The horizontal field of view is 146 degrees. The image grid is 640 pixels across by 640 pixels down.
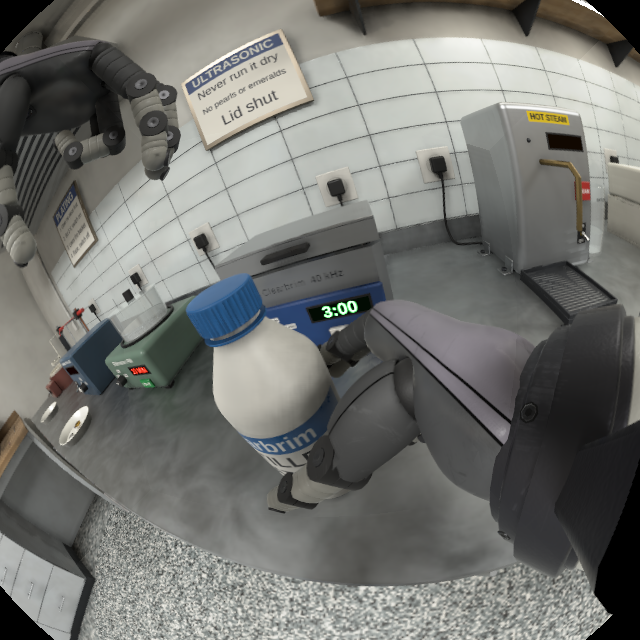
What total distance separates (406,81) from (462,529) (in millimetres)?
751

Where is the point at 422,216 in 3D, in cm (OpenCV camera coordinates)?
(25.4, -25.6, 54.9)

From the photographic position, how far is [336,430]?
8.1 cm

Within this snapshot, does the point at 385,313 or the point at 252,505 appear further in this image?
the point at 252,505

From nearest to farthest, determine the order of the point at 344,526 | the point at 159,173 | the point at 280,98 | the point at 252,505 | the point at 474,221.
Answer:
the point at 159,173 < the point at 344,526 < the point at 252,505 < the point at 280,98 < the point at 474,221

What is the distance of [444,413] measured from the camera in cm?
5.1

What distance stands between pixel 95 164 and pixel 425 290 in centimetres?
114.4

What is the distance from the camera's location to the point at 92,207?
624 mm

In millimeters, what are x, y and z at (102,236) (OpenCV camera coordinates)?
(-858, -330, 686)

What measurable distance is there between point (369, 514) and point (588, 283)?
0.461m

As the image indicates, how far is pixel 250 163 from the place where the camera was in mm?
529

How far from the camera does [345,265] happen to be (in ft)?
0.972

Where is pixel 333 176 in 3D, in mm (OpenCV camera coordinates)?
(32, -339, 526)

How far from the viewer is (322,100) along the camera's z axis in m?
0.423

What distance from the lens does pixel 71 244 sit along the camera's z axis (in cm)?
70.7

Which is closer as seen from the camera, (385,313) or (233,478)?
(385,313)

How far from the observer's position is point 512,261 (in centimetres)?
34.7

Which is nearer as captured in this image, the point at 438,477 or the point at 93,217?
the point at 438,477

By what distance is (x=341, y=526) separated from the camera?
15.7 centimetres

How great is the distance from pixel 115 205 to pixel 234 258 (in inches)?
29.75

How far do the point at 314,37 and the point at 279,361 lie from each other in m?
0.723

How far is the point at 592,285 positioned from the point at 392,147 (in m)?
0.500

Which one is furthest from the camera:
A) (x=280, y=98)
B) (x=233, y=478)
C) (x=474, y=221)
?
(x=474, y=221)
